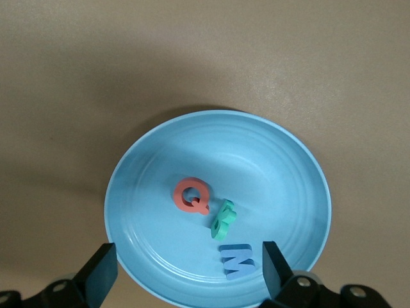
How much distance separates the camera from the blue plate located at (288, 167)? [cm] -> 21.7 centimetres
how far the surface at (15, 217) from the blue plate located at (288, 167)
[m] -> 0.267 metres
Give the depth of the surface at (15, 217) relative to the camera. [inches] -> 9.6 inches
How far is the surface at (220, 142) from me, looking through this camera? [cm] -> 21.4 centimetres
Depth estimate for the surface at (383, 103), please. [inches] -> 8.3 inches
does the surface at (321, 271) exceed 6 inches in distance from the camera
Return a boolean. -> true
